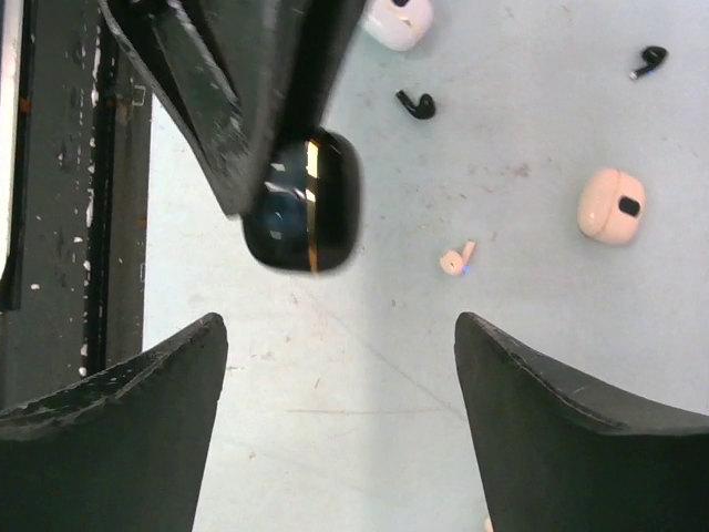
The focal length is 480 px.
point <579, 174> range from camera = 0.367 m
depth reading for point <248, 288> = 0.317 m
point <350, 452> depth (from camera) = 0.321 m
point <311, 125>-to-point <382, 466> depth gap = 0.154 m
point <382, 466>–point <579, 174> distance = 0.260 m
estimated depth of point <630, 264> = 0.370 m
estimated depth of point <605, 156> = 0.373 m
